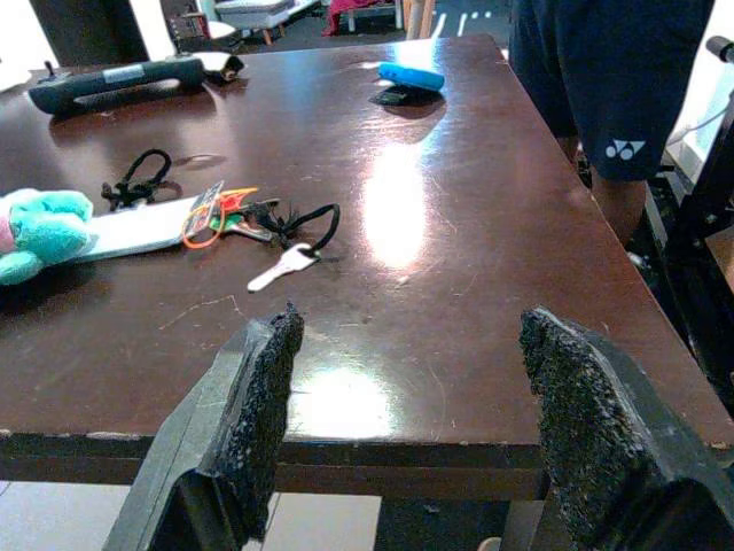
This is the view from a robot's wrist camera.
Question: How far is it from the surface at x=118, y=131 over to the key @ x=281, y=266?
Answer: 363 mm

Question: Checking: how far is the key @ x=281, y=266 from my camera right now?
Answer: 291 mm

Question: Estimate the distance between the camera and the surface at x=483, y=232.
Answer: 306 mm

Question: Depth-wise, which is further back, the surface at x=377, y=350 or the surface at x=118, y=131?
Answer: the surface at x=118, y=131

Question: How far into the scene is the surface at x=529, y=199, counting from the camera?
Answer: 336 mm

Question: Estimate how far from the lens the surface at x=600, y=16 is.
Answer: 687 mm

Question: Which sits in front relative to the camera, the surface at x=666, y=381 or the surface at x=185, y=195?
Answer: the surface at x=666, y=381

